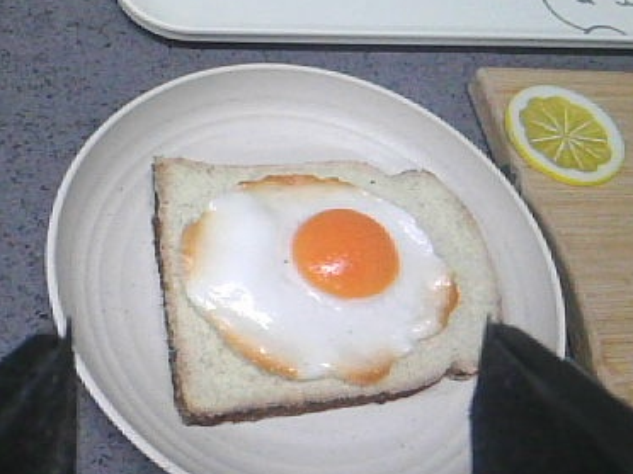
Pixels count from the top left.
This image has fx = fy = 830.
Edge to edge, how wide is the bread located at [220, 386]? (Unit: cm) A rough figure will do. Roughly 13 cm.
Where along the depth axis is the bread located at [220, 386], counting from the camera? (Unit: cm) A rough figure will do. Roughly 29 cm.
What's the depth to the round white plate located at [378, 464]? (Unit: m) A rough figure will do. Roughly 0.30 m.
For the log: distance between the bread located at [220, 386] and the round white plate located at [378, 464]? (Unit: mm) Roughly 64 mm.
